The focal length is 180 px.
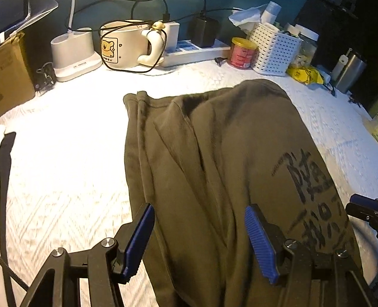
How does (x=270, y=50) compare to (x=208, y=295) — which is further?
(x=270, y=50)

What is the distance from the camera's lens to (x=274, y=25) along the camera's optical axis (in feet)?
1.02

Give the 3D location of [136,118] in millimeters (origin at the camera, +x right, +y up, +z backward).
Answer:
(-62, 42, -208)

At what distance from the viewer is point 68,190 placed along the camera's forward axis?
0.16 meters

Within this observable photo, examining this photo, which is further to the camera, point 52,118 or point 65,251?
point 52,118

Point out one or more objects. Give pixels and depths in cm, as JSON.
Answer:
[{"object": "olive-brown garment", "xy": [216, 158], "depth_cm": 19.8}, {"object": "white perforated basket", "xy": [274, 49], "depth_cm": 31.1}, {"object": "red tin", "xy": [242, 53], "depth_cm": 33.1}, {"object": "koala mug", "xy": [123, 46], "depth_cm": 26.7}]

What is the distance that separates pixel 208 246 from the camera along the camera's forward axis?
14.1cm

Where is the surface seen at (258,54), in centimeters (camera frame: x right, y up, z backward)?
(14.9, 22.1, -34.1)

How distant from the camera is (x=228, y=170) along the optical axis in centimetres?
19.2

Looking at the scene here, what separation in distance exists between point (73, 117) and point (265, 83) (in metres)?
0.30

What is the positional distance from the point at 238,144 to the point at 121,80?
8.59 inches

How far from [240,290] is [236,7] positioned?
1.578ft

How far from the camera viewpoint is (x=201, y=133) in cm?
20.9

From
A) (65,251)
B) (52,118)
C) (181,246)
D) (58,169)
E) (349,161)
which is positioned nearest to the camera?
(65,251)

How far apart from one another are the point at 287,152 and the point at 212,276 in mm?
173

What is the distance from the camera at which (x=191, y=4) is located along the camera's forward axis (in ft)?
0.91

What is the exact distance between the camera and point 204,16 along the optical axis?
30.2 cm

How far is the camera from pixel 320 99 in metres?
0.35
